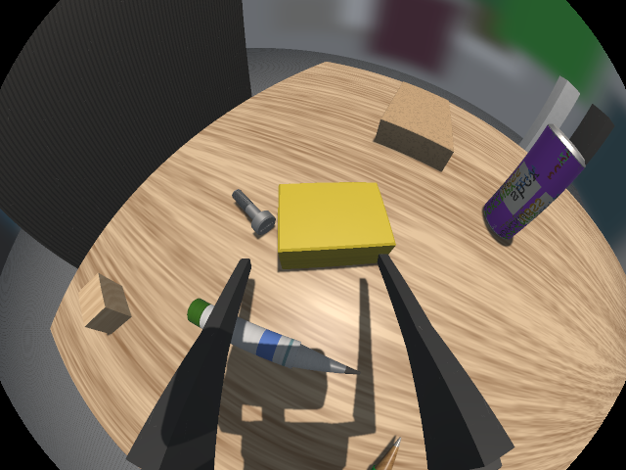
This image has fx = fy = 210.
Input: What's the z-distance of the box seen at 418,126 from the camera?
Output: 8.3in.
Input: Need to know the nearer one: the marker seen at 270,344 or the spot at pixel 340,122.
Output: The marker seen at 270,344.
Input: depth of the can seen at 534,183
Output: 4.5in.
Input: Can you estimate how far the block seen at 332,224 is from the marker seen at 270,344?
Output: 3.3in.
Input: What depth would a depth sensor at the camera report for the bolt seen at 260,219?
Output: 6.1in.
Input: The spot at pixel 130,270 further away than the cube seen at 104,305? (yes/no)
Output: Yes.
Input: From where this photo was taken, how far away is the block seen at 332,224?
Output: 5.4in.
Input: Camera-wise, the spot at pixel 464,130 or the spot at pixel 131,323, which is closer?
Output: The spot at pixel 131,323.
